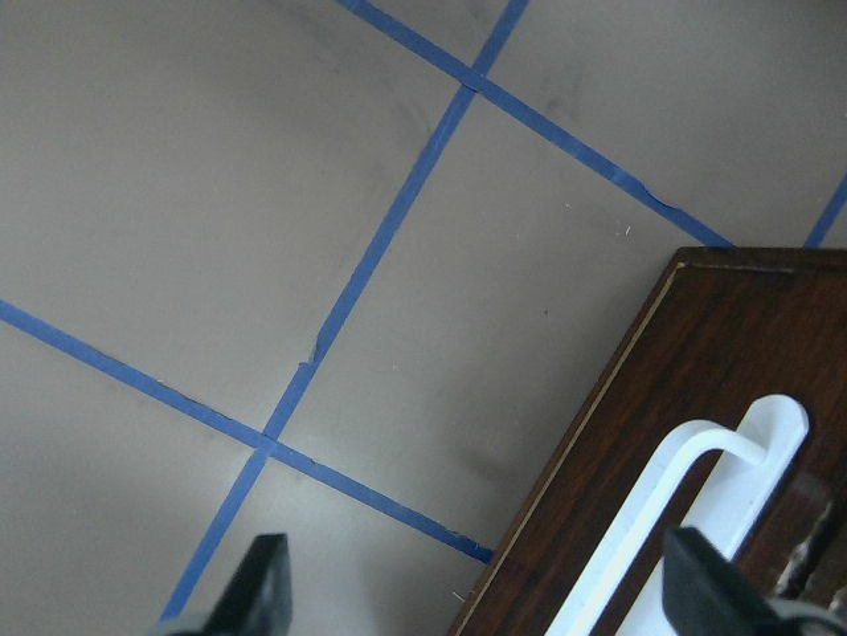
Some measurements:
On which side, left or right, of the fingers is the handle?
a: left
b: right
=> b
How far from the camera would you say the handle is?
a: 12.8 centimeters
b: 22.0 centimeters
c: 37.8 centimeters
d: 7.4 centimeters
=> b
